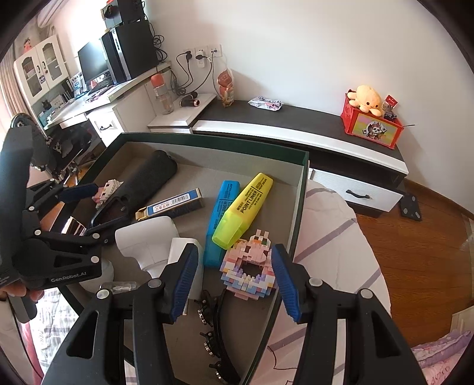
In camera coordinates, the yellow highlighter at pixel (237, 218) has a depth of 16.7 cm.
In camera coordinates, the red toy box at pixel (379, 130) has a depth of 66.3 cm.
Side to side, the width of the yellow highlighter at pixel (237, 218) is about 2.6 cm.
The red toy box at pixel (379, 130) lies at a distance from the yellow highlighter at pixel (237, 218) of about 97.9 cm.
